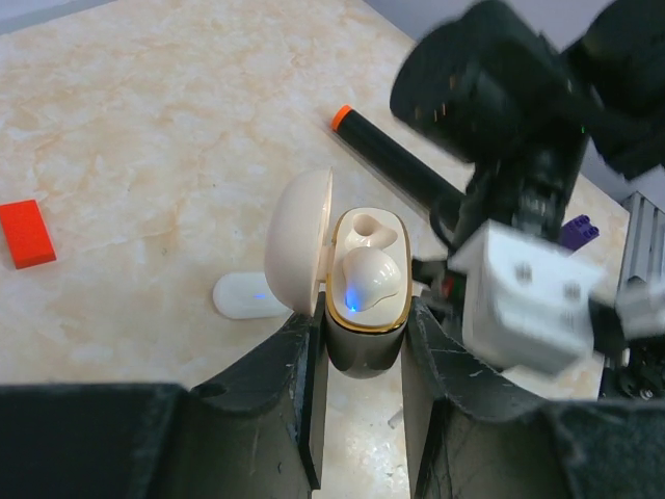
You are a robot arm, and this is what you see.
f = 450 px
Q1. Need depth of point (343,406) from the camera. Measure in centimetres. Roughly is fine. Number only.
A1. 38

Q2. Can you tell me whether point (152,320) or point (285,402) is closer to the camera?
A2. point (285,402)

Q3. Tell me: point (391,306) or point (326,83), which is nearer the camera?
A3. point (391,306)

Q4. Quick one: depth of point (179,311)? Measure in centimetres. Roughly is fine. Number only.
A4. 37

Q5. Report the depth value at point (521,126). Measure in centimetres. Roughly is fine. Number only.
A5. 22

